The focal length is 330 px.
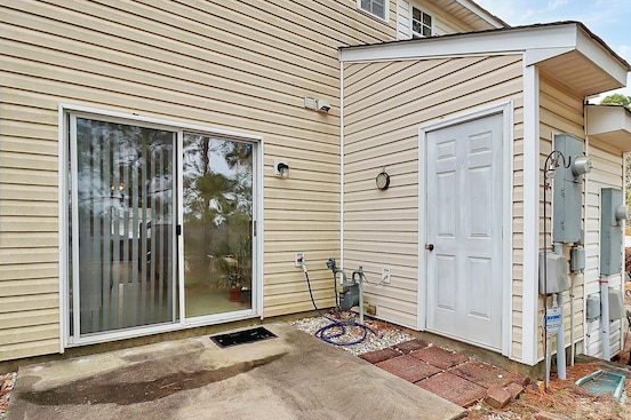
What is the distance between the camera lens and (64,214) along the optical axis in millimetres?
3137

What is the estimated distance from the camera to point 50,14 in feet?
10.5

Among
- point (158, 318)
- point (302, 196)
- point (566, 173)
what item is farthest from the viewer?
point (302, 196)

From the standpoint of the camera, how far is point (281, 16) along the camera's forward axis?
456 cm

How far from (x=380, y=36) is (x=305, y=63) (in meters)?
1.91

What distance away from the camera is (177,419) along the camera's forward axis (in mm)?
2138

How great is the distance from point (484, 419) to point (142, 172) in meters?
3.71

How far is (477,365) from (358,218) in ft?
7.70

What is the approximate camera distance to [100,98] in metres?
3.35

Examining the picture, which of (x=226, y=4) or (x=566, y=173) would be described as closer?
(x=566, y=173)

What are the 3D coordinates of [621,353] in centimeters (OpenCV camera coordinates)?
(431, 201, 441)

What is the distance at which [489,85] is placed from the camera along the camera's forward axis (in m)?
3.09

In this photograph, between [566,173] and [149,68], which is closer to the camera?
[566,173]

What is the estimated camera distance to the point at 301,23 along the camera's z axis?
15.5ft

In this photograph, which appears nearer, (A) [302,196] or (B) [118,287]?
(B) [118,287]

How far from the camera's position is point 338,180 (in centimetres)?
496

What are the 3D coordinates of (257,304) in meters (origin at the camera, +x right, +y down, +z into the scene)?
(-0.73, 1.21, 4.19)

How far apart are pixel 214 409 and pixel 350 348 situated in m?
1.59

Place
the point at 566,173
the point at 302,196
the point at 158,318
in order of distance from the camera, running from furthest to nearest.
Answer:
the point at 302,196 > the point at 158,318 > the point at 566,173

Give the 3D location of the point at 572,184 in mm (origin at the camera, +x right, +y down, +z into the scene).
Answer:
(2384, -230, 2976)

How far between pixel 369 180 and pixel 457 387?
270cm

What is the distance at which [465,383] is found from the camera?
2590 mm

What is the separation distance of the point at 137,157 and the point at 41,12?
1.45 meters
